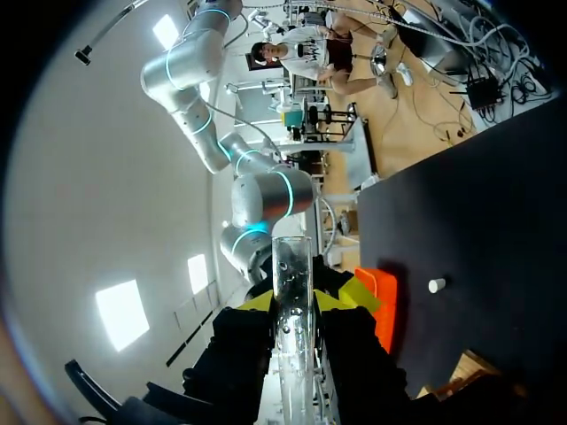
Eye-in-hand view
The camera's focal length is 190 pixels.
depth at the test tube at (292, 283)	10 cm
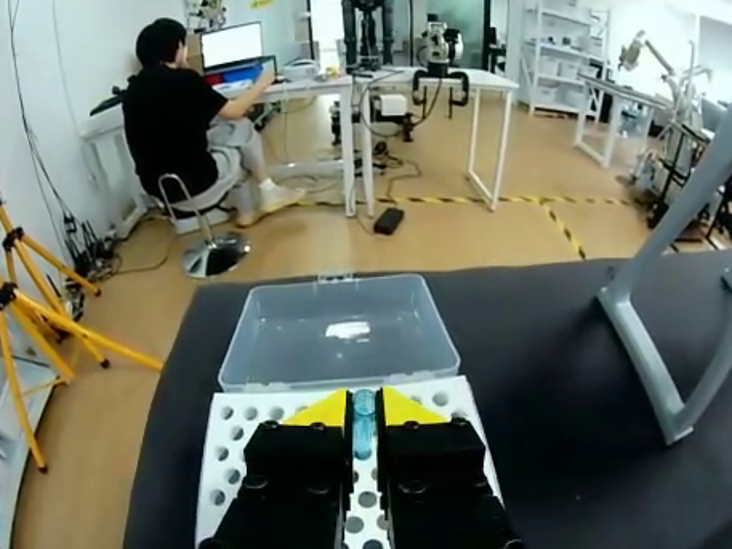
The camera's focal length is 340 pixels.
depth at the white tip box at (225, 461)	13 cm
